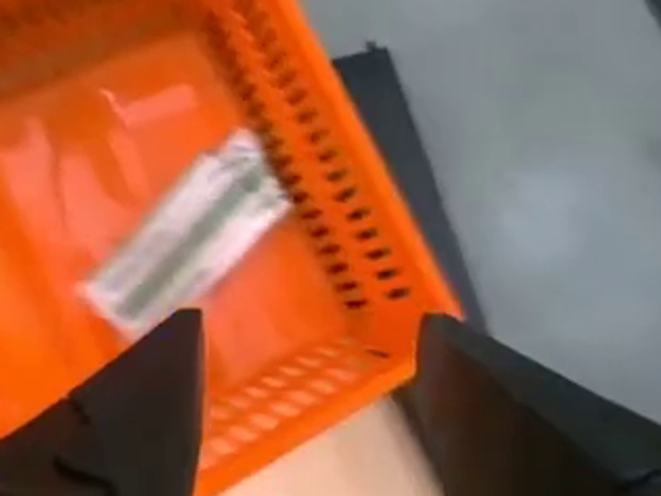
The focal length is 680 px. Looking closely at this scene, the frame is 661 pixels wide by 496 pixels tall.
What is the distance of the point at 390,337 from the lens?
223 mm

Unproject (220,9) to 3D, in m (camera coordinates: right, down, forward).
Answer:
(-0.038, -0.081, 0.228)

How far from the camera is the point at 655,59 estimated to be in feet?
1.284

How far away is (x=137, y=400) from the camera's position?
72mm

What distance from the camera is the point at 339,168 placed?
0.218 m

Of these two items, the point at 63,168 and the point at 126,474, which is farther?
the point at 63,168

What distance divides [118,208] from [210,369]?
6.4 centimetres

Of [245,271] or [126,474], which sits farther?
[245,271]

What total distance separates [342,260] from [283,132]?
4.8cm

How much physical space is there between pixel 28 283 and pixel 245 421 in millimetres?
77

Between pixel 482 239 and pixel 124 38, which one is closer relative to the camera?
pixel 124 38

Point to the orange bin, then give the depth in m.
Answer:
[337, 210], 0.226 m

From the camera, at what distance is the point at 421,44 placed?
33.3cm

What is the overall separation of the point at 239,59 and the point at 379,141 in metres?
0.064

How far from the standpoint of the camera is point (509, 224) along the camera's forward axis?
0.338m

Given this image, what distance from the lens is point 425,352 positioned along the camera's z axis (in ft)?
0.339

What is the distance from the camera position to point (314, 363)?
9.02 inches

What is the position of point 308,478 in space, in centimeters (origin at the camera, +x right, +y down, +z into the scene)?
(-0.9, 8.1, 24.2)
